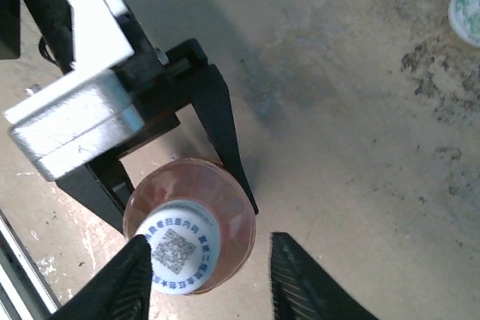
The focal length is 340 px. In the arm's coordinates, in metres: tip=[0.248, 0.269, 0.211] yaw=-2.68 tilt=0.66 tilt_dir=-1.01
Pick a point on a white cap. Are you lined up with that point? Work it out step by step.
White cap: at (180, 259)
Spot straight below the gripper: (216, 238)
Gap right in the picture ≈ -0.013 m
Gap up in the picture ≈ -0.007 m
Picture right, in the arm's axes = (cos(yaw), sin(yaw)) = (cos(-2.68), sin(-2.68)) = (-0.895, -0.445)
Picture up, in the arm's axes = (-sin(yaw), cos(yaw)) = (0.445, -0.895)
Move = gap right · picture right + gap up · picture up = -0.013 · (-0.895, -0.445) + (-0.007) · (0.445, -0.895) = (0.009, 0.012) m
New position = tip + move = (0.248, 0.269) + (0.009, 0.012) = (0.257, 0.281) m
Length of the move = √(0.009² + 0.012²) = 0.015 m
Lined up (within 0.02 m)? 0.015 < 0.02, so yes
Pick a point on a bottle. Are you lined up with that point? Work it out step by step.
Bottle: at (228, 207)
Spot straight below the gripper: (216, 238)
Gap right in the picture ≈ 0.004 m
Gap up in the picture ≈ 0.010 m
Picture right, in the arm's axes = (cos(yaw), sin(yaw)) = (cos(-2.68), sin(-2.68)) = (-0.895, -0.445)
Picture up, in the arm's axes = (-sin(yaw), cos(yaw)) = (0.445, -0.895)
Move = gap right · picture right + gap up · picture up = 0.004 · (-0.895, -0.445) + 0.010 · (0.445, -0.895) = (0.001, -0.011) m
New position = tip + move = (0.248, 0.269) + (0.001, -0.011) = (0.249, 0.258) m
Length of the move = √(0.001² + (-0.011)²) = 0.011 m
Lined up (within 0.02 m)? 0.011 < 0.02, so yes
